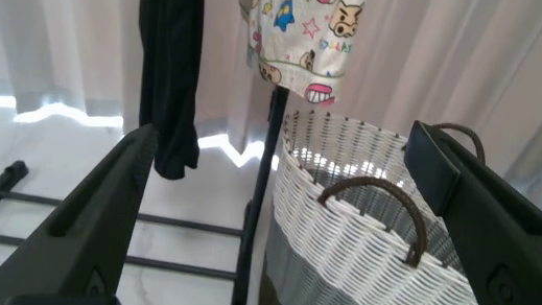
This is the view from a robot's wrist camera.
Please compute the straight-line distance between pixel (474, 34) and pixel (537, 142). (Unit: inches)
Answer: They're about 19.3 inches apart.
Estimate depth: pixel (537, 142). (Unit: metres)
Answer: About 1.253 metres.
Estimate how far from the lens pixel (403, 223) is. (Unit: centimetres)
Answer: 75.1 centimetres.
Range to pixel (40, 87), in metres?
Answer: I'd say 1.212 metres.
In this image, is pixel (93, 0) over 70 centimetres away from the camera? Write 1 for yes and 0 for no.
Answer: 1
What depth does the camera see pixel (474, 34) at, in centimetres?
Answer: About 109.9 centimetres from the camera.
